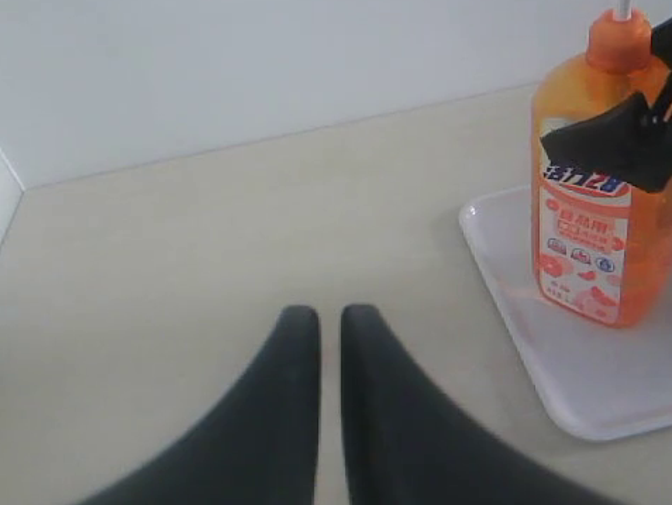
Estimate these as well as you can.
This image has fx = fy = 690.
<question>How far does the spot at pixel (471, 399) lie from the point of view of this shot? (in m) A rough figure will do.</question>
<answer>approx. 0.52 m</answer>
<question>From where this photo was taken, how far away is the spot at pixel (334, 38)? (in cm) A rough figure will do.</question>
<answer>approx. 72 cm</answer>
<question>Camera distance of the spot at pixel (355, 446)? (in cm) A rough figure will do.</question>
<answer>approx. 9 cm</answer>
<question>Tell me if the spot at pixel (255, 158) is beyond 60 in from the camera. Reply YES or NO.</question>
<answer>NO</answer>
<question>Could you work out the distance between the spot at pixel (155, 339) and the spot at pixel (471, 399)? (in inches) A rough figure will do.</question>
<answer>approx. 11 in</answer>
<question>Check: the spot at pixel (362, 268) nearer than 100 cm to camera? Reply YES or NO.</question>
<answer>YES</answer>
